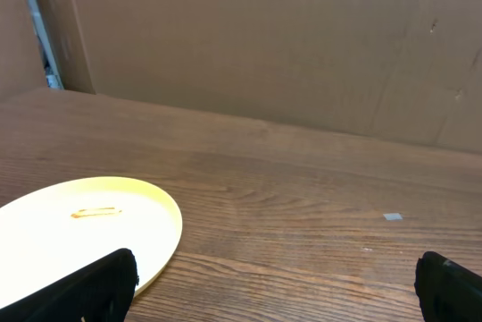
I want to know the distance between the gripper fingertips and the white plate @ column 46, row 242.
It measures 11.8 inches.
